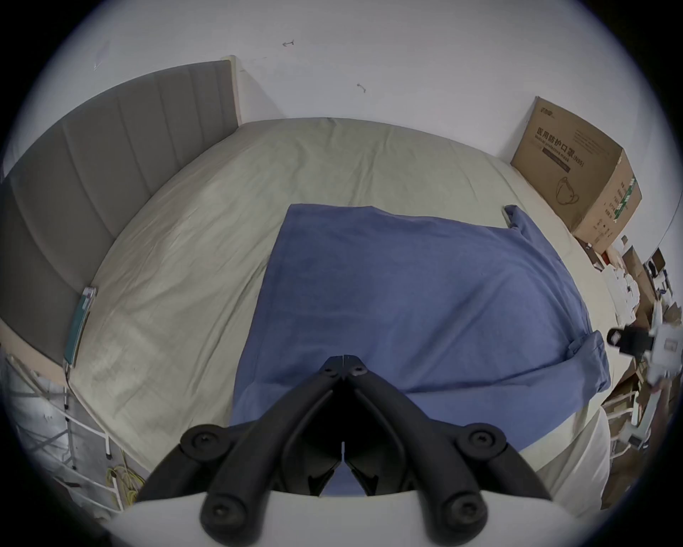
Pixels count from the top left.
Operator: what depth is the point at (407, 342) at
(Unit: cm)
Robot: About 19.2 centimeters
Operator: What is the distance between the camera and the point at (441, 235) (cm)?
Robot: About 28.8 centimeters
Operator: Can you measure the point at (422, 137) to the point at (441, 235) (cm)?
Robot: About 66.1 centimeters
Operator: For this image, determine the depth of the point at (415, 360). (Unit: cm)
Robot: About 18.1 centimeters
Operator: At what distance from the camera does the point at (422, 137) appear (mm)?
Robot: About 674 millimeters
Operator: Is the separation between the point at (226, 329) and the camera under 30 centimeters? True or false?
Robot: True
